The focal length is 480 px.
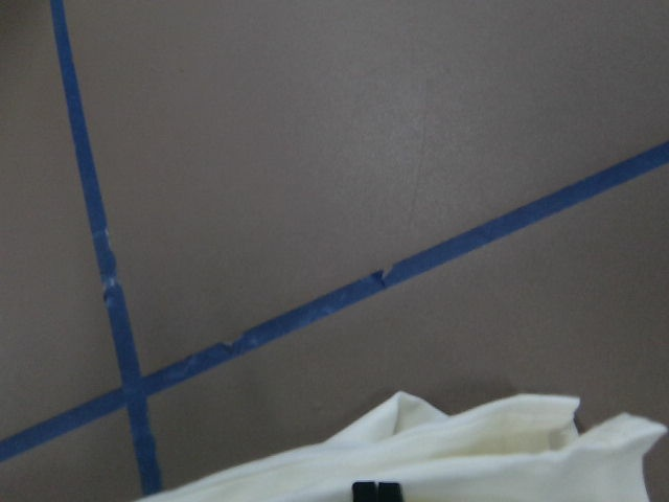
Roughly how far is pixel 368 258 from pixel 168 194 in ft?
0.404

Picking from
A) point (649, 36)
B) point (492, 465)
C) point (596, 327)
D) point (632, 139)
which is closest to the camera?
point (492, 465)

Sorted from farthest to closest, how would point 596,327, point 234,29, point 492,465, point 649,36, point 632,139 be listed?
point 234,29
point 649,36
point 632,139
point 596,327
point 492,465

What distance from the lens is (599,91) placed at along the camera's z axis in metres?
0.256

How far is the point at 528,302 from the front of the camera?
21.8cm

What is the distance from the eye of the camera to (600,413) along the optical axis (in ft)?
0.639

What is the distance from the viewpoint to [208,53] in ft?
1.040

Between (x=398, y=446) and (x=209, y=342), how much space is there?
0.103 metres

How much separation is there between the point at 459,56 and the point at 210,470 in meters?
0.254

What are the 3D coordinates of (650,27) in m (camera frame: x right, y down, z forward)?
(0.175, -0.123, 0.267)

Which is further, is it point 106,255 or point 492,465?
point 106,255

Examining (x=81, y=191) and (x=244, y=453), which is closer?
(x=244, y=453)

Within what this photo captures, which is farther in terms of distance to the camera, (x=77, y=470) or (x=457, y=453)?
(x=77, y=470)

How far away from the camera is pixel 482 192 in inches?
9.60

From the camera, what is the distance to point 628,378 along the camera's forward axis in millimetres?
198

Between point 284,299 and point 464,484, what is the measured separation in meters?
0.113

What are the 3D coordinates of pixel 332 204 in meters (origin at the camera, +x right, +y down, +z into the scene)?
(-0.002, -0.024, 0.256)

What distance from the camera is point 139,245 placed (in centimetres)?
26.5

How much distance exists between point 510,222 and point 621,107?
8.9 centimetres

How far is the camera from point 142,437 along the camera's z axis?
22.1 cm

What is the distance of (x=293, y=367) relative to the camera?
223mm

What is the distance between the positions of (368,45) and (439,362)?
19.6 centimetres

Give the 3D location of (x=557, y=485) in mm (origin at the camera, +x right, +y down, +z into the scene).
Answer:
(80, 85, 174)
